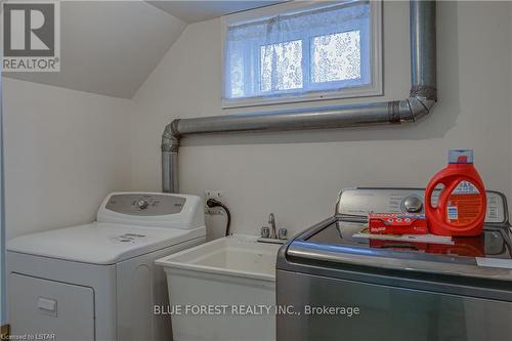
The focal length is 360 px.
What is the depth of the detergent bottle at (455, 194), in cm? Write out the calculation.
Endpoints: (455, 149), (455, 236)
Real size ≈ 29.7 cm
Size in the image = 236 − 149 = 87 px
Depth = focal length × real size / size in the image = 360 × 29.7 / 87 = 122.9 cm
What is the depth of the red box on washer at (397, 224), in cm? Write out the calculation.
Endpoints: (367, 223), (427, 224)
Real size ≈ 21.1 cm
Size in the image = √((427 − 367)² + (224 − 223)²) = 60 px
Depth = focal length × real size / size in the image = 360 × 21.1 / 60 = 126.6 cm
